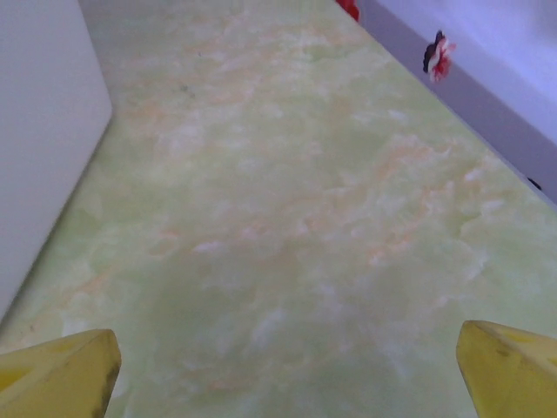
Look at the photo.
If you measured straight from point column 332, row 101 to point column 526, row 376 with a ruler, what would you get in inches? Round it.

Approximately 9 in.

Estimate the distance between the camera and point column 217, row 291. [inches] Round it.

Approximately 7 in.

depth check: point column 526, row 376 vs point column 407, row 219, which is farther

Point column 407, row 219 is further.

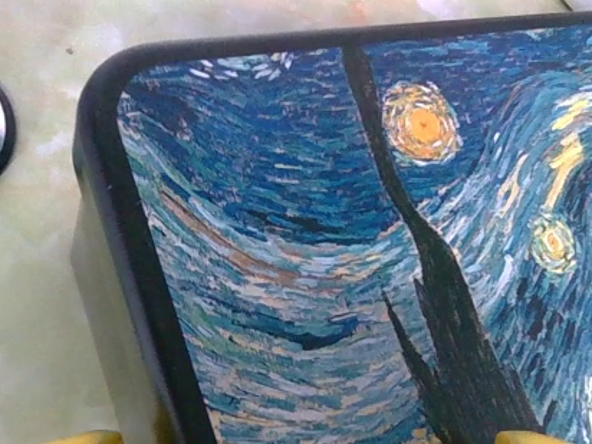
If you measured straight from point column 484, row 48 to point column 59, row 349 with a ruler, what would you get in inches? Round it.

Approximately 5 in.

Estimate the distance between the camera and point column 186, row 292. [inches] Round it.

Approximately 3 in.

depth check: point column 25, row 351 vs point column 484, row 48, which is farther

Point column 25, row 351 is further.

